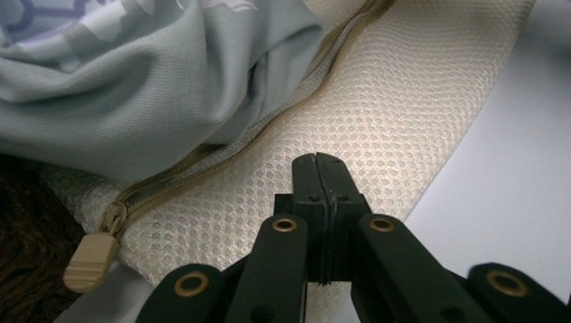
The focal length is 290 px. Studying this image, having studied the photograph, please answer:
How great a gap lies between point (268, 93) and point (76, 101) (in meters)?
0.055

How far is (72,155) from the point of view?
2.91 inches

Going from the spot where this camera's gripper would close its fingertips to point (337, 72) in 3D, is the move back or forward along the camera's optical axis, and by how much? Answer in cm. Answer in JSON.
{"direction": "forward", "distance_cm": 3.8}

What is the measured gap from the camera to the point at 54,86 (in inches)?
2.46

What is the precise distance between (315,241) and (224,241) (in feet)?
0.108

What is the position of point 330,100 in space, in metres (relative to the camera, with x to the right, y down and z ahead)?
(0.022, -0.030, 0.142)

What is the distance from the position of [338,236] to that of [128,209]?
76 millimetres

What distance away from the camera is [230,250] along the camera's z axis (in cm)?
9.1

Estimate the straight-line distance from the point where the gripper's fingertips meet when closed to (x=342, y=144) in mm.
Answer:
25

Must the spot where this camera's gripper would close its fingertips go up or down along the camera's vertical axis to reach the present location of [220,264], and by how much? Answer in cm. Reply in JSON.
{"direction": "down", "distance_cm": 2.4}

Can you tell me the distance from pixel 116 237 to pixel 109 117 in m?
0.044

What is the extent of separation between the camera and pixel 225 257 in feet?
0.294

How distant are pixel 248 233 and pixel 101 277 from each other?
4.4 cm

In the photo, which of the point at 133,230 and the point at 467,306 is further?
the point at 133,230

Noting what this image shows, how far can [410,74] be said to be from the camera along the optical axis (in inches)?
6.08

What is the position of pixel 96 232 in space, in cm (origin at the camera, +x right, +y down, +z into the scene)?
(-6.2, 2.3, 9.6)

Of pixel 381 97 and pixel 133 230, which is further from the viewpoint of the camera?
pixel 381 97

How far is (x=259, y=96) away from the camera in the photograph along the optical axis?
0.098 m

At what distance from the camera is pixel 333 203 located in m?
0.076

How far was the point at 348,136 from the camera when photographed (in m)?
0.132

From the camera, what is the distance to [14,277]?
0.256ft

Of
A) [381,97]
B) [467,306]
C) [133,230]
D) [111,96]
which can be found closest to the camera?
[467,306]

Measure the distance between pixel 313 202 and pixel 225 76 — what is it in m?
0.043

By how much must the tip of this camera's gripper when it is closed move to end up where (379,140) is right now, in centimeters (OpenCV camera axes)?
(3.3, -1.7, 1.8)

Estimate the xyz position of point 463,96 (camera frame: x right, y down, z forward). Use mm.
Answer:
(91, -33, 148)

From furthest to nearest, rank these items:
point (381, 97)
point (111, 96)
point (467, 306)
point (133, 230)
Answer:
point (381, 97), point (133, 230), point (111, 96), point (467, 306)

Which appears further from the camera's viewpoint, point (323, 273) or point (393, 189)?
point (393, 189)
